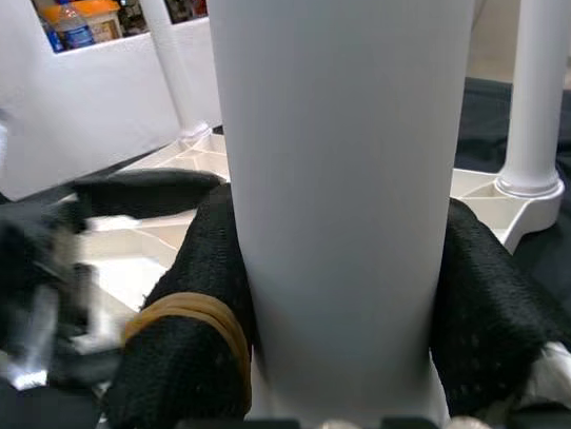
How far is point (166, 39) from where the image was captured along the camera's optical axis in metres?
0.543

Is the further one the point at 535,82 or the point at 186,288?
the point at 535,82

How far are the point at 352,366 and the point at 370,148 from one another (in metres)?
0.036

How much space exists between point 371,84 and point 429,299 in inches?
1.42

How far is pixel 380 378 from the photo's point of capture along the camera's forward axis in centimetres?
7.1

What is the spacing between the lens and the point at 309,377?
0.073m

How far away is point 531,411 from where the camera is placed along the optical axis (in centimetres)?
6.2

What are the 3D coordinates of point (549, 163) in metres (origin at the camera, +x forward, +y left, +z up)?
(0.339, -0.211, 0.041)

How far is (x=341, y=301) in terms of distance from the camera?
2.47 inches

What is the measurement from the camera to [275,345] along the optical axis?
72 mm

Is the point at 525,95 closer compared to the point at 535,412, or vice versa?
the point at 535,412

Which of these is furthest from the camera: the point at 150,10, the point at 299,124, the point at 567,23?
the point at 150,10

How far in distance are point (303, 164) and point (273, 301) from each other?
0.076 ft

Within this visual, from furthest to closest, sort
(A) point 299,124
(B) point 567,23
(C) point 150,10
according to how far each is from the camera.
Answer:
(C) point 150,10 → (B) point 567,23 → (A) point 299,124

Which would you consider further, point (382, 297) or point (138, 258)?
point (138, 258)

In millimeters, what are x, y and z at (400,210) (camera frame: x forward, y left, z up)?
(58, -16, 1)

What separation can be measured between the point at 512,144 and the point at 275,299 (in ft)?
1.107

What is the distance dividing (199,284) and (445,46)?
0.046 m

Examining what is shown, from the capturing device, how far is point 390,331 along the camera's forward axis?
67 millimetres

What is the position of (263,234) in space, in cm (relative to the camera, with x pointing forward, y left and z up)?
(6.2, 0.3, -0.3)

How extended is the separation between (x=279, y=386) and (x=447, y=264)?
3.6 centimetres

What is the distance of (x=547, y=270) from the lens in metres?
0.317

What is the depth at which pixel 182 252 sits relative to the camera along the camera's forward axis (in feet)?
0.225
